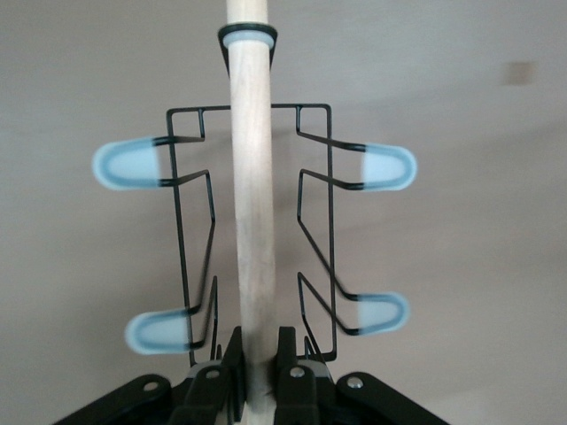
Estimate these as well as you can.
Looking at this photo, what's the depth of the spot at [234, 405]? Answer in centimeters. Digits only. 12.6
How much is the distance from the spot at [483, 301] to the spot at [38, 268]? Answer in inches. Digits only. 22.1
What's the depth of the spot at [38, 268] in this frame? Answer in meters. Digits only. 0.419
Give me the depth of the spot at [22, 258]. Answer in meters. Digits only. 0.414
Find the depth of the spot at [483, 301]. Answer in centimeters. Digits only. 43.9
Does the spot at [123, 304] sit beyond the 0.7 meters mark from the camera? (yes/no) no
